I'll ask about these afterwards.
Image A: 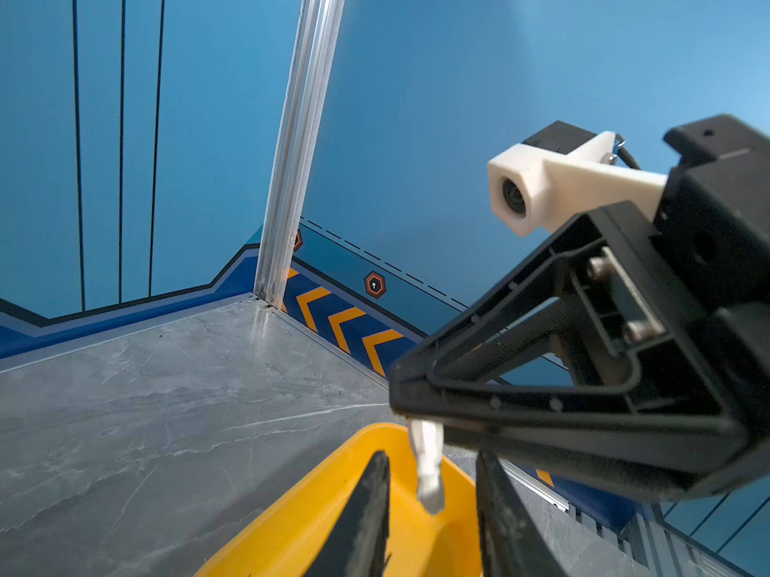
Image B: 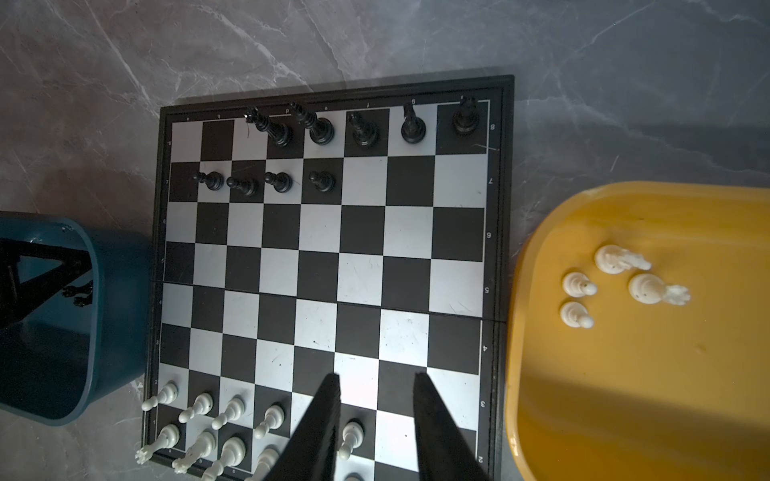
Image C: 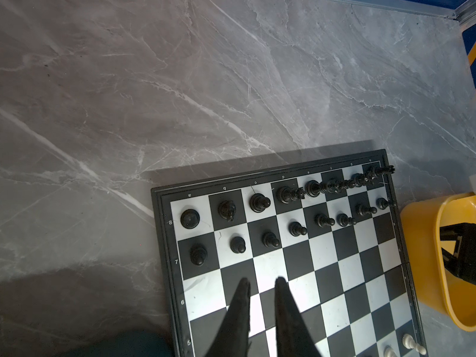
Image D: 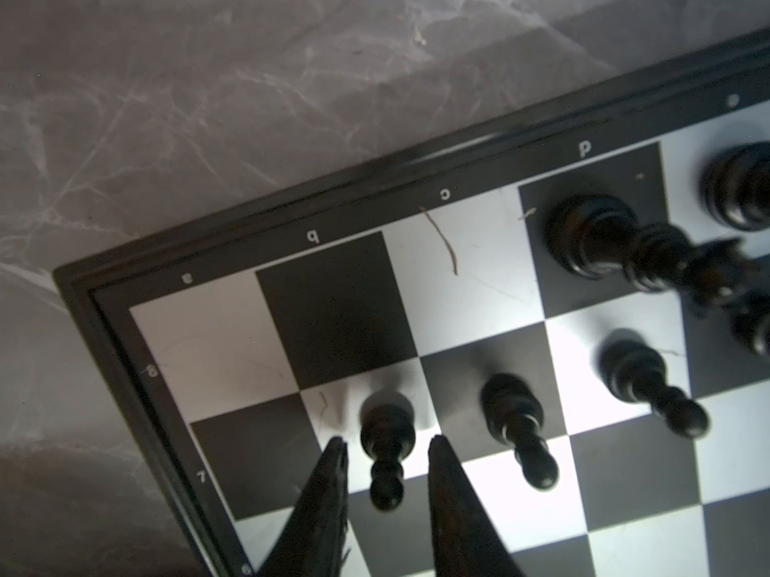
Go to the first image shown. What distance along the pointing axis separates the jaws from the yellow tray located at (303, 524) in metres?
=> I'd say 0.113m.
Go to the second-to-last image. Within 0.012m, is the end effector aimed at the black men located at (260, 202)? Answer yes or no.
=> No.
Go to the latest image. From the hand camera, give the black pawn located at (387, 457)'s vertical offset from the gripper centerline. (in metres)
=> Moving 0.002m up aligns it.
